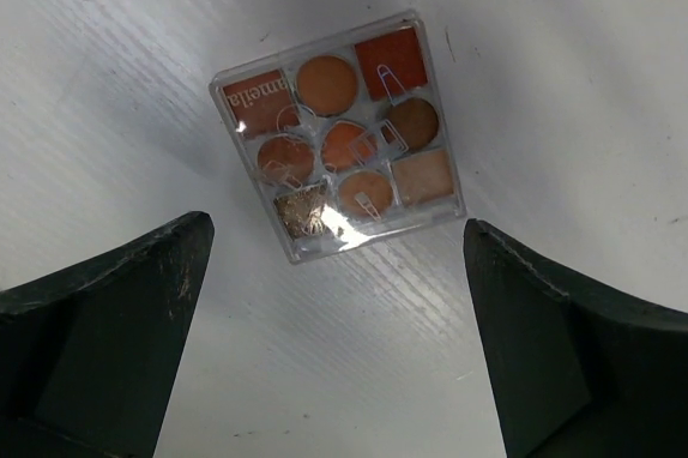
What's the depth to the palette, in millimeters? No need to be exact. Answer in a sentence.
The camera is 148 millimetres from the palette.

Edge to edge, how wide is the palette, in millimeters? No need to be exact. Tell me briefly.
Looks like 65 millimetres.

